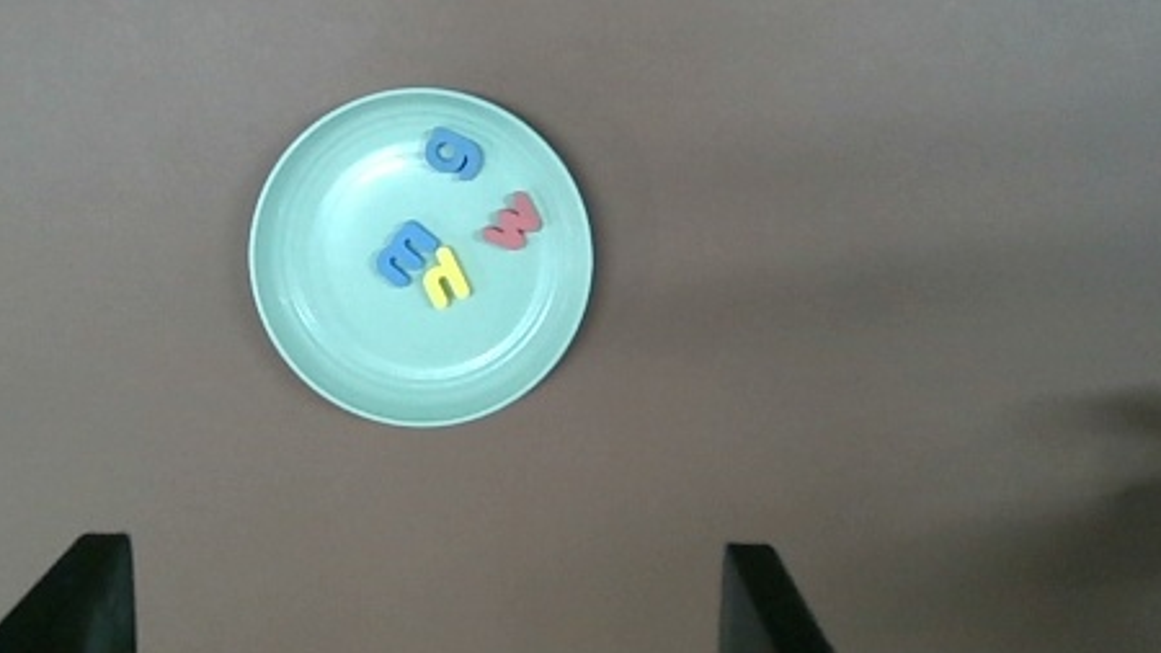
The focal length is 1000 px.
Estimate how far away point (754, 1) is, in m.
0.59
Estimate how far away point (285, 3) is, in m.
0.59
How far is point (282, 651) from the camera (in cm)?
63.7
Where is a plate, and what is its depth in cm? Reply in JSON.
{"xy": [419, 231], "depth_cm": 59.7}
